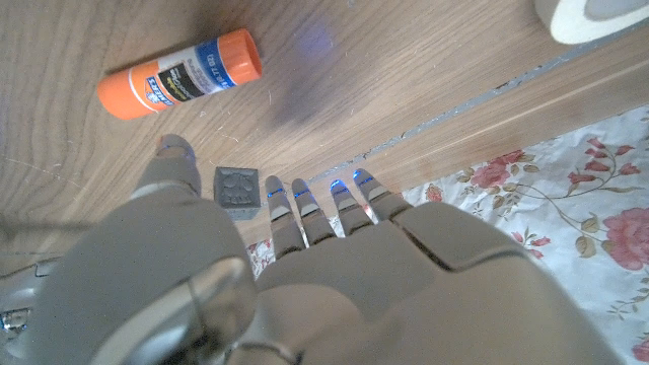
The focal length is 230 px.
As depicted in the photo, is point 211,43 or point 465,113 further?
point 465,113

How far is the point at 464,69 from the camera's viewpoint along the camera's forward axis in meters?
0.212

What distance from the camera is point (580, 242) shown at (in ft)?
1.139

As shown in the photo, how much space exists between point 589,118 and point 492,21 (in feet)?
1.150

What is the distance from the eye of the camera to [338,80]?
0.649 feet

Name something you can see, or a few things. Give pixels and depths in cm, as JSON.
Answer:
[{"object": "small dark grey block", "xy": [238, 191], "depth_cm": 29.4}, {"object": "glue stick", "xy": [182, 74], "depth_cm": 13.9}]

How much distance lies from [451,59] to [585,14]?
7.7 cm

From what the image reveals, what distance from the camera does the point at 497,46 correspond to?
0.194 meters

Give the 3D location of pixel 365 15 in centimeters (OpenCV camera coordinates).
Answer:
(3.1, -10.5, 15.1)

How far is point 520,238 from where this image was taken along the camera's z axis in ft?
1.291

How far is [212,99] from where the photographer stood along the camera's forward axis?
0.192 m

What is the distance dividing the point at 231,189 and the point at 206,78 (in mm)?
169

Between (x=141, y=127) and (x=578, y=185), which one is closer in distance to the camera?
(x=141, y=127)

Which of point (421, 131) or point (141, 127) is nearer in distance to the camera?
point (141, 127)

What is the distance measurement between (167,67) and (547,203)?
543 mm

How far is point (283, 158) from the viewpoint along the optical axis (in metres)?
0.304

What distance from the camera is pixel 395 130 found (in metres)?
0.289

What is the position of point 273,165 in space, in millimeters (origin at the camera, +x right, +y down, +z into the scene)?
(-65, -28, 318)
